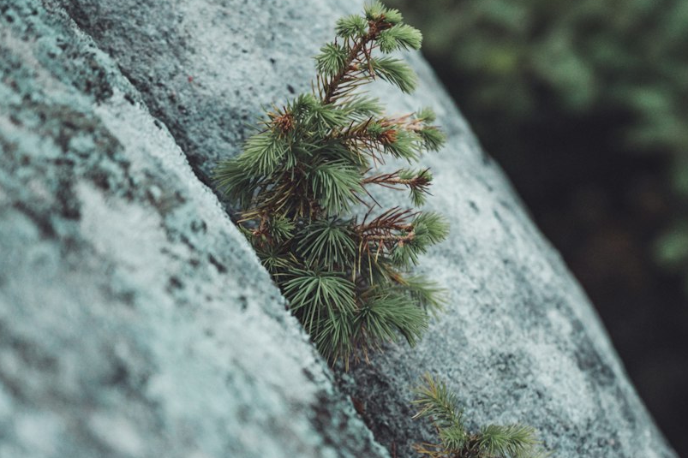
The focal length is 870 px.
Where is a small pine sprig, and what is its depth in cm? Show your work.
Position in the image: (340, 193)
Opposite edges: (345, 18), (345, 363)
Apparent size = 363 - 18 = 345 px
True size ~ 15.2 cm
Depth = focal length * true size / apparent size = 870 * 15.2 / 345 = 38.3 cm
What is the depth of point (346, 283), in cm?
38.4
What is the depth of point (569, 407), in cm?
46.2
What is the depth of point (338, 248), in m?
0.384
